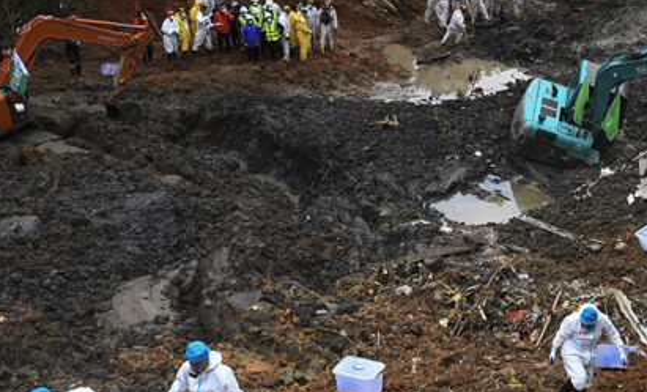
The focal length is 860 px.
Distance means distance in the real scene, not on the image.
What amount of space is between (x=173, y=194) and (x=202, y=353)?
6.59 meters

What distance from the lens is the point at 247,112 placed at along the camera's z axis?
16471 millimetres

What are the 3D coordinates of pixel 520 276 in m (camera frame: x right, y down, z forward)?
(2.49, 1.02, 10.79)

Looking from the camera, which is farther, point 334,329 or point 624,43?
point 624,43

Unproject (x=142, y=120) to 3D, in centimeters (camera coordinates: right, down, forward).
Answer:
(-328, -140, 1616)

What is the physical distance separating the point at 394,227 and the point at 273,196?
2.35m

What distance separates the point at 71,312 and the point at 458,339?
461 cm

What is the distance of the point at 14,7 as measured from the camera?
19.7 meters

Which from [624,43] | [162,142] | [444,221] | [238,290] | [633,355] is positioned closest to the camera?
[633,355]

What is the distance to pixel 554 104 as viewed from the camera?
14.4 meters

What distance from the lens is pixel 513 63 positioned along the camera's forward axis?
1950cm

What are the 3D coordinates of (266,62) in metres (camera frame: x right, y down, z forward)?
(-1.26, -3.00, 19.41)

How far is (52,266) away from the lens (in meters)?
11.5

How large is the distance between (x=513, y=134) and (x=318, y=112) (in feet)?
12.6

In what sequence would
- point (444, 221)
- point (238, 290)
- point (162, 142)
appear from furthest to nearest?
point (162, 142)
point (444, 221)
point (238, 290)

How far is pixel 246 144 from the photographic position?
1614 centimetres

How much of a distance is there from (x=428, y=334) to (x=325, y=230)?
3.21 meters

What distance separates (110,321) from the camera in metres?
10.8

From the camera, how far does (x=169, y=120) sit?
1630 cm

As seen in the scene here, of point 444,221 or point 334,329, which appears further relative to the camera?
point 444,221

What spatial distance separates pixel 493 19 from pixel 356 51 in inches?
164

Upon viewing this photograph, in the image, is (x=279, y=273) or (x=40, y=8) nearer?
(x=279, y=273)

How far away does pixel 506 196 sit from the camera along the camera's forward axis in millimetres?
14127
